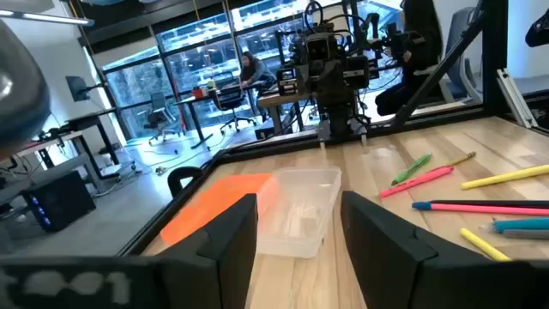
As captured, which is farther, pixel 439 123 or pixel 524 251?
pixel 439 123

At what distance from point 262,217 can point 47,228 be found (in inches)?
127.41

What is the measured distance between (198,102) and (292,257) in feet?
14.456

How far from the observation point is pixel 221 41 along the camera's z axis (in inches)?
170.57

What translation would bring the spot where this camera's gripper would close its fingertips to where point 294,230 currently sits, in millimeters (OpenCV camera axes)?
(17, 91, 311)

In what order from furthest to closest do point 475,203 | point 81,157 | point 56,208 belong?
point 81,157 → point 56,208 → point 475,203

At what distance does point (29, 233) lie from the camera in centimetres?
279.3

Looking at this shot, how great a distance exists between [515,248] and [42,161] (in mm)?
4012

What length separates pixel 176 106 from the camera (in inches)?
184.03

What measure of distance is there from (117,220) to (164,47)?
119.84 inches

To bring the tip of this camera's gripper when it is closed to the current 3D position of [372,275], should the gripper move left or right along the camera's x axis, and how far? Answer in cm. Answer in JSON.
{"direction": "right", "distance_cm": 1.8}

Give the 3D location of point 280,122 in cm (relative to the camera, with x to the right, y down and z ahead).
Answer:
(3.5, -26.9, 213.7)

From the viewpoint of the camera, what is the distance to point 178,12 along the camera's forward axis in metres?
4.208

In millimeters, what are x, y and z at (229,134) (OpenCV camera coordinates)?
(-716, -351, 4245)

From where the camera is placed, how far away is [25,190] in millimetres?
2621

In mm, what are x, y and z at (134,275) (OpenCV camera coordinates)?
(-18, 15, 35)

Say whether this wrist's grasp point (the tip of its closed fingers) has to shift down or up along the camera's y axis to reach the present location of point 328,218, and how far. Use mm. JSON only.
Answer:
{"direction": "down", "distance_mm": 73}

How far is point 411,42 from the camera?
5.781ft

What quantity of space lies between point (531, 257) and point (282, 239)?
0.266m

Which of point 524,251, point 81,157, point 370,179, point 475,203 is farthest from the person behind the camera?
point 81,157

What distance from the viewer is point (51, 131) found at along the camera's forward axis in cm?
323.7

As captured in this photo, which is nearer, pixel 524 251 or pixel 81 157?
pixel 524 251

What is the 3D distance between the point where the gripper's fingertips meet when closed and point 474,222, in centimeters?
34.3

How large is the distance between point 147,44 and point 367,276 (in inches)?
205.76

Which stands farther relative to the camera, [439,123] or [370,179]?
[439,123]

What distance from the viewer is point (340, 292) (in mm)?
300

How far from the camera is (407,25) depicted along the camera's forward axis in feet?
5.840
